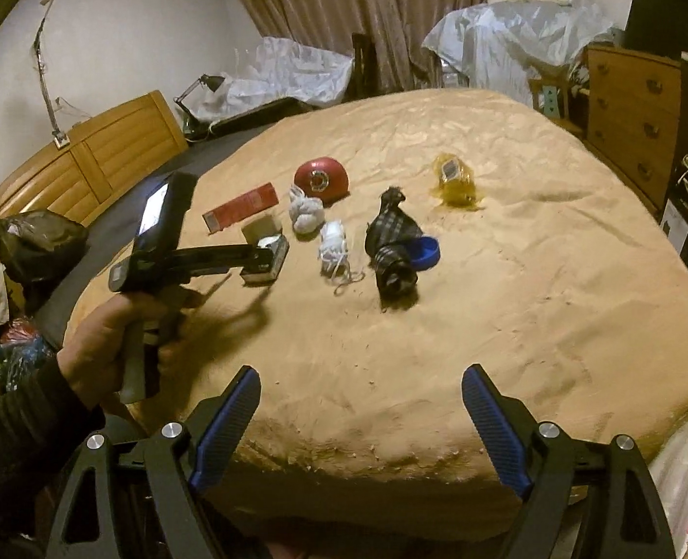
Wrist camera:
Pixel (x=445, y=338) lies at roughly 22 cm from the camera.
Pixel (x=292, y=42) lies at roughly 196 cm from the camera.
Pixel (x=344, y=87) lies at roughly 184 cm from the camera.
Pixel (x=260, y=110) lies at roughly 161 cm from the camera.
